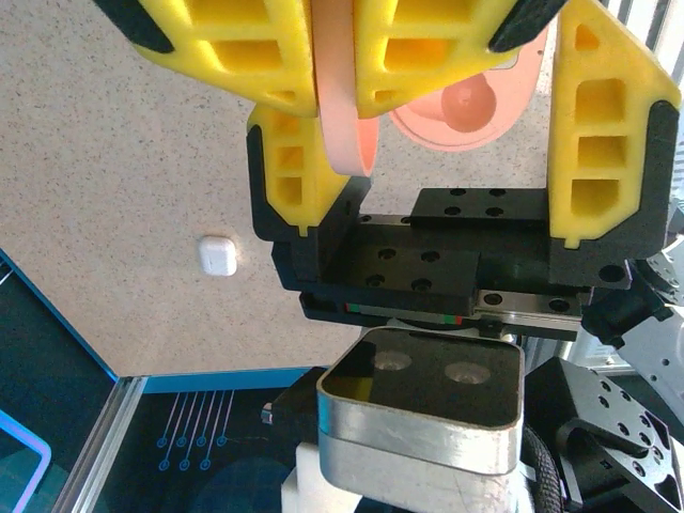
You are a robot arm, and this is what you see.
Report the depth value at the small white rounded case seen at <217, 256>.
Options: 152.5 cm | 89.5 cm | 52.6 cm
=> 52.6 cm
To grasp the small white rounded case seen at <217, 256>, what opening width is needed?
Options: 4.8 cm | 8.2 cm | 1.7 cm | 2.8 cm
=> 4.8 cm
